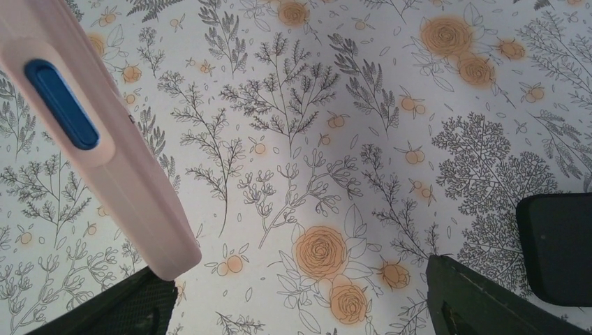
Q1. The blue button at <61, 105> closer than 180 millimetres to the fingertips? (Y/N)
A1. Y

